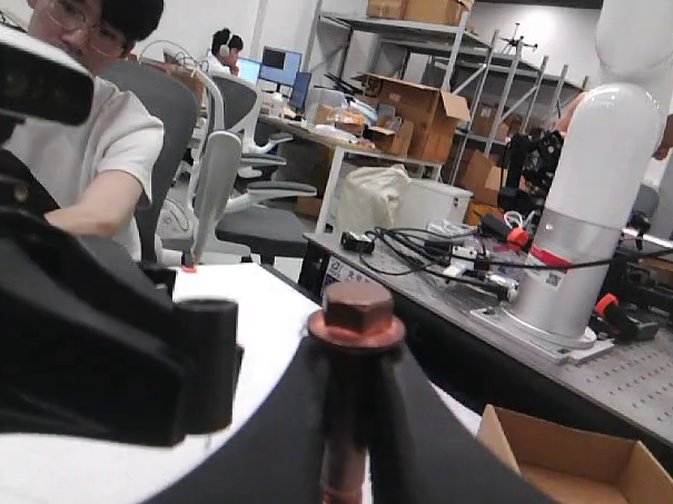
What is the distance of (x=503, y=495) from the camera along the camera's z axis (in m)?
0.066

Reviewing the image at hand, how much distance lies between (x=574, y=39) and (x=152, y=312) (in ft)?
16.158

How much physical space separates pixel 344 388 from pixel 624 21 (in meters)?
0.657

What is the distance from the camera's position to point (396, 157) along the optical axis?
3.425m

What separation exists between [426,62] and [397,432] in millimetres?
5019

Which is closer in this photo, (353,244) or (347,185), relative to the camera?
(353,244)

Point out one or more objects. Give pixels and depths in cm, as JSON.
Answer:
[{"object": "bolt", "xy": [356, 314], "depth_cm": 10.1}]

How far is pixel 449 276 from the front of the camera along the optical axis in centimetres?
77.7

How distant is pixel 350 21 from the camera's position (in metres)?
4.435

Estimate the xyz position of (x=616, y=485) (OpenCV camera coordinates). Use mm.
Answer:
(263, 219, 516)

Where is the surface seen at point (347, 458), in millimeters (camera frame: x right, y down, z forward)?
(2, 41, 110)

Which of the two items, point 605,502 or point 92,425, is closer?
point 92,425

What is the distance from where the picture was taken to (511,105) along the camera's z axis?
4.615m

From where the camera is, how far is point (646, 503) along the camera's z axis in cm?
47.4

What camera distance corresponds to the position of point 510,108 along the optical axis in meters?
4.594

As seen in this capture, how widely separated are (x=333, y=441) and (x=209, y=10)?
405.9 cm

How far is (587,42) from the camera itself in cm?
425.2

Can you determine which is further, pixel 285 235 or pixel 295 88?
pixel 295 88
